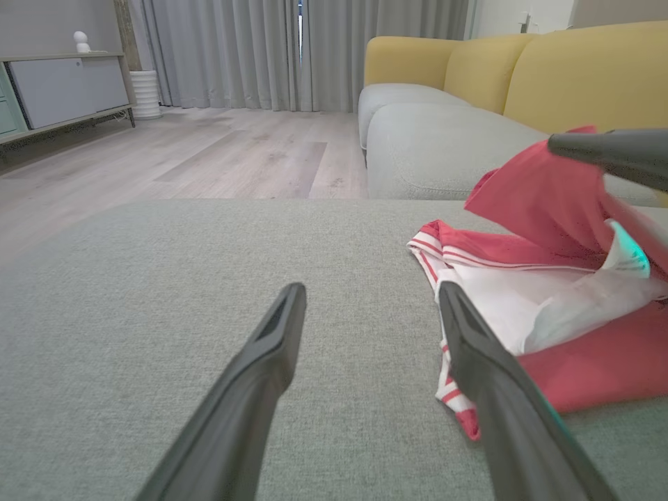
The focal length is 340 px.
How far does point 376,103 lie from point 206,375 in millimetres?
1776

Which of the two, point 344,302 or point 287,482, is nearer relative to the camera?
point 287,482

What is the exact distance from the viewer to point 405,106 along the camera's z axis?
131.1 cm

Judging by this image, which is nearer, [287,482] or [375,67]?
[287,482]

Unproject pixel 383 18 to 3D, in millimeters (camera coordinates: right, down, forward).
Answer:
(446, -2111, 3108)

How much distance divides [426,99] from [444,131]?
878 mm

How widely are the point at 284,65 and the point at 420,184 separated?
10.631 feet

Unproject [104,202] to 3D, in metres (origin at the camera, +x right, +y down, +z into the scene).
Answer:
(-0.896, -0.185, 1.416)

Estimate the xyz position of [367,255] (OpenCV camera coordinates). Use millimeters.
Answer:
(29, 5, 300)

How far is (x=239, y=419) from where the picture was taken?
0.063 metres

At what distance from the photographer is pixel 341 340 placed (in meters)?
0.216

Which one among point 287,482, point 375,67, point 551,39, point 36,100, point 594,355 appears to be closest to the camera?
point 287,482

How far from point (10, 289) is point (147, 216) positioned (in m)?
0.148

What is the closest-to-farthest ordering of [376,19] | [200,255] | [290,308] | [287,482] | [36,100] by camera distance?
1. [290,308]
2. [287,482]
3. [200,255]
4. [36,100]
5. [376,19]

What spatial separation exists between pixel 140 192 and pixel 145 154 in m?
0.620

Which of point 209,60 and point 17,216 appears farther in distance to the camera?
point 209,60

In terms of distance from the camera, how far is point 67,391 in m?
0.196

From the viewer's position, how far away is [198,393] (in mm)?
190

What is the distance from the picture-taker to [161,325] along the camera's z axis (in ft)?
0.773

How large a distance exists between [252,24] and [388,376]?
3760mm

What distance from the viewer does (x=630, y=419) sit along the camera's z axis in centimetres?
16.0

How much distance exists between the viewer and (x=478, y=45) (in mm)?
1856

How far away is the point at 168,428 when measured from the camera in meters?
0.175
